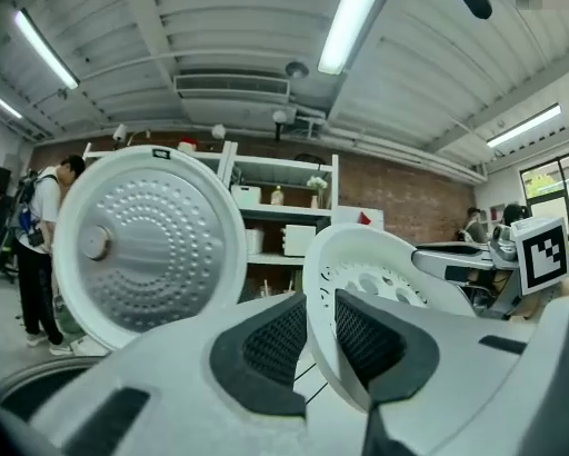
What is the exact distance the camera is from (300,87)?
58.95 inches

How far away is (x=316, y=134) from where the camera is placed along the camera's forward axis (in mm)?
1892

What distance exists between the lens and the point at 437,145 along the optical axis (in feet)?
5.86

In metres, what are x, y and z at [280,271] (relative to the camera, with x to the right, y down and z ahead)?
(-0.051, 0.504, 1.931)

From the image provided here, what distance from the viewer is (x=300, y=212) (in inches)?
53.63

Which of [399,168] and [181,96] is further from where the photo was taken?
[399,168]

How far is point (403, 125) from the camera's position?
1.73m

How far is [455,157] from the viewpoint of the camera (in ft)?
6.78

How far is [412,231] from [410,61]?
2.23 meters

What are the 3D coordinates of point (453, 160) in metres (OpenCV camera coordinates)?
(3.343, -1.283, 2.139)

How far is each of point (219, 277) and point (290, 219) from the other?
1.74 meters

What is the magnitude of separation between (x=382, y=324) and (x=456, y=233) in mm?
3719

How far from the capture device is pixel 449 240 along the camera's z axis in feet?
6.95

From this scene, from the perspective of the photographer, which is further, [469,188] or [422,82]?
[469,188]

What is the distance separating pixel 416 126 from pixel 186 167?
2.83 metres

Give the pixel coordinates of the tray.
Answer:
(359,267)

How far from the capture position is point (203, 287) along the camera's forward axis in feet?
0.65

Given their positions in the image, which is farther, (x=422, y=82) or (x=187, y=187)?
(x=422, y=82)
